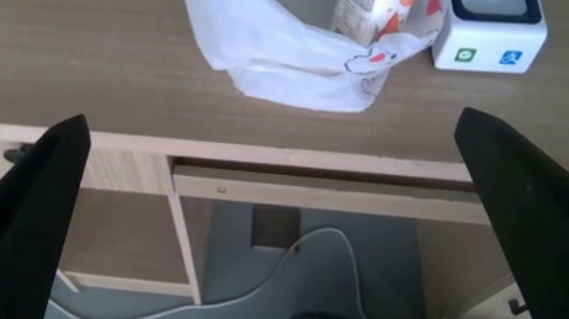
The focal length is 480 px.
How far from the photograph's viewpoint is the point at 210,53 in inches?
16.54

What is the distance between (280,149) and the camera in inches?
17.47

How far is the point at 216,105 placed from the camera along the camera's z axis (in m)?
0.462

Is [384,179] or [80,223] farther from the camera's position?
[80,223]

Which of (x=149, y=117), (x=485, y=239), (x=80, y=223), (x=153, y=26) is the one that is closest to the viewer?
(x=149, y=117)

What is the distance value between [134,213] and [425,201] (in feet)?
2.184

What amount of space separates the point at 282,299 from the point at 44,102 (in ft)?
2.471

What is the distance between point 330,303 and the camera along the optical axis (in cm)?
107.2

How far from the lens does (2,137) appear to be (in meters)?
0.439

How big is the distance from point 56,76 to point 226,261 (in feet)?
2.359

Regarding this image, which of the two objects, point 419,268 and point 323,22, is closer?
point 323,22

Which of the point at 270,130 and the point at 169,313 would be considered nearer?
the point at 270,130

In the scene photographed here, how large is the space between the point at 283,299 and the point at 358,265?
187mm

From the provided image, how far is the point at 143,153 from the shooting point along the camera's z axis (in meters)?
0.483

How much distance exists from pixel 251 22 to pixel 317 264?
2.676 ft

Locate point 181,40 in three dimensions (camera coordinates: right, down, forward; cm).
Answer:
(-11.0, -12.5, 50.5)

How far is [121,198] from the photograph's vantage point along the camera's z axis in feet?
3.361

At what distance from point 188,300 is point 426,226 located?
0.549 m

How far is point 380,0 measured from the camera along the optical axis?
43.6cm

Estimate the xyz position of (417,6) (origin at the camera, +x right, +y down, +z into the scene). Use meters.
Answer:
(0.122, -0.143, 0.473)

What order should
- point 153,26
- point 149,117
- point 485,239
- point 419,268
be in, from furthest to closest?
point 419,268 > point 485,239 > point 153,26 > point 149,117

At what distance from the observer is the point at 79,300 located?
101.3 centimetres

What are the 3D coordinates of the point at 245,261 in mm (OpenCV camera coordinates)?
(-92, 232, 1105)
